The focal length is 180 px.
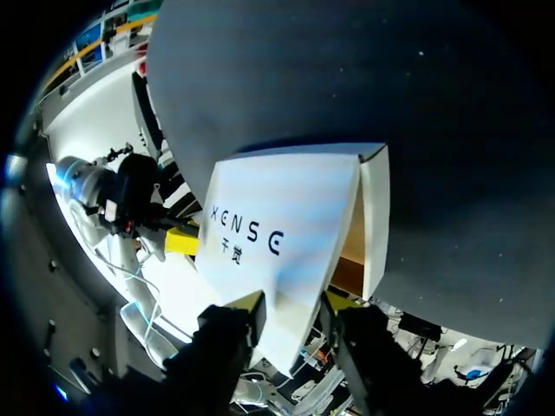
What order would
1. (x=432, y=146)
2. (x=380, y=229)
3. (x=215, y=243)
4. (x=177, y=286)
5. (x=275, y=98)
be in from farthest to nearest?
(x=177, y=286)
(x=215, y=243)
(x=275, y=98)
(x=380, y=229)
(x=432, y=146)

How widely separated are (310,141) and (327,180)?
0.07 meters

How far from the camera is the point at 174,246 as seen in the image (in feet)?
0.55

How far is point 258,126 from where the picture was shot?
0.583ft

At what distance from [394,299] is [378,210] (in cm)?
16.1

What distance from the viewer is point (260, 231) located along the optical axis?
0.14m

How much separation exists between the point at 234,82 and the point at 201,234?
19.4cm

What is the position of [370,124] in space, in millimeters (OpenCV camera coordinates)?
(55, -67, 102)

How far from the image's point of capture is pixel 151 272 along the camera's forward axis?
2.48 meters

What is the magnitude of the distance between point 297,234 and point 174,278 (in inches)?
142.49

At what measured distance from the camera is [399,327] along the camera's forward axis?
2.268ft

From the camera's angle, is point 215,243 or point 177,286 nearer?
point 215,243

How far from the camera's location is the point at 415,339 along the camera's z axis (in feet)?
4.46

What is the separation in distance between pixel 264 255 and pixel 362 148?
10.0cm

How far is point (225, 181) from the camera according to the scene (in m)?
0.19

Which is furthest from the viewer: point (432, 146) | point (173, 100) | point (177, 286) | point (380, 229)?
point (177, 286)

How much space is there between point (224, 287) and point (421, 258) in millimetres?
194

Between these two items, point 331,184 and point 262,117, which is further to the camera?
point 262,117

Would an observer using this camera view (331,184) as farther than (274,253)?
No

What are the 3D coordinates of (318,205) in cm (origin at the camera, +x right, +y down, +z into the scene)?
(1.6, -0.9, 10.3)

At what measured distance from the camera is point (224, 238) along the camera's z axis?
176 mm

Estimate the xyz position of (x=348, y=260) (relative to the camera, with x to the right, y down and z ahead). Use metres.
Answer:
(0.073, 0.048, 0.217)

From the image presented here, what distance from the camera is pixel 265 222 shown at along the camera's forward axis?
13.4 cm
